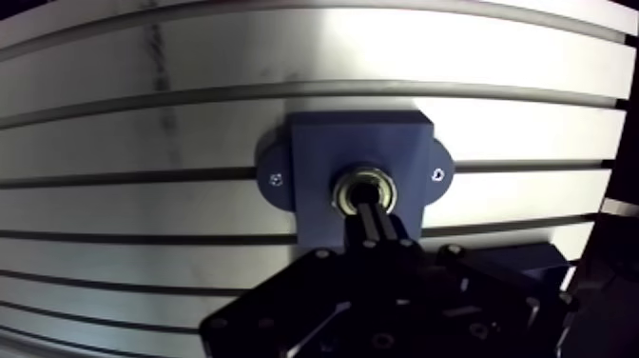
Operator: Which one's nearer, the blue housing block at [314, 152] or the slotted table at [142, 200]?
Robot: The blue housing block.
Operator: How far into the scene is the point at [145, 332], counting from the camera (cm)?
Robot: 29.4 centimetres.
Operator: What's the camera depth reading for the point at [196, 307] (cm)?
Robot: 27.5 centimetres.
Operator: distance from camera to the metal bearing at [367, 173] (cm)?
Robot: 18.8 centimetres.
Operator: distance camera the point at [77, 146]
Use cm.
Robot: 21.0 centimetres.
